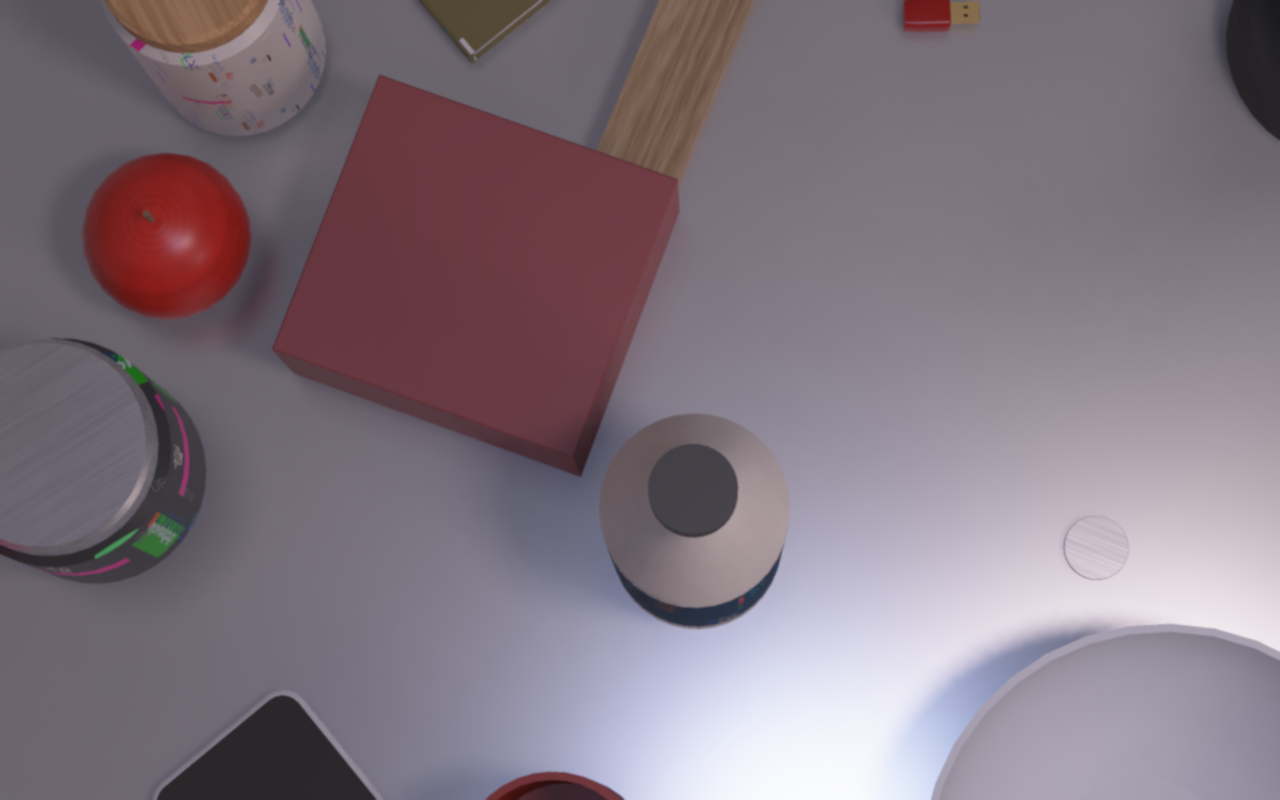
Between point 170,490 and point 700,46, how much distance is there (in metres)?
0.275

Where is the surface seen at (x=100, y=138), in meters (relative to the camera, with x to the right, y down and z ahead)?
(-0.220, -0.107, 1.122)

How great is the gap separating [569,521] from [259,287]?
0.518ft

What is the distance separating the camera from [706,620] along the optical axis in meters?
1.041

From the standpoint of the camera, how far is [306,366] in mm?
1061

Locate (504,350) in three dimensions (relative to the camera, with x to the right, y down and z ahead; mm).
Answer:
(-52, -19, 1045)

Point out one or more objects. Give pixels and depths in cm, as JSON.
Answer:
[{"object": "bottle", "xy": [695, 519], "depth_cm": 90.7}, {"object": "plug", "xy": [938, 15], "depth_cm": 110.9}]

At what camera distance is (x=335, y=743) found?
3.523ft

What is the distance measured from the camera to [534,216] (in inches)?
41.45

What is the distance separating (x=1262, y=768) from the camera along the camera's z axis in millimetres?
1054

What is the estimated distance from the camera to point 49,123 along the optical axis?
1.123m

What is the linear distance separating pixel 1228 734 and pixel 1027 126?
0.838 ft

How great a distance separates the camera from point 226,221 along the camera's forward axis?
41.91 inches

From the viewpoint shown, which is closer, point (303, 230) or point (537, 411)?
point (537, 411)

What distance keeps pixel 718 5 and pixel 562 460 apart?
197mm

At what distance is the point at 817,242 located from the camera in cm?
110.7

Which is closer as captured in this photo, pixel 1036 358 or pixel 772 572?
pixel 772 572
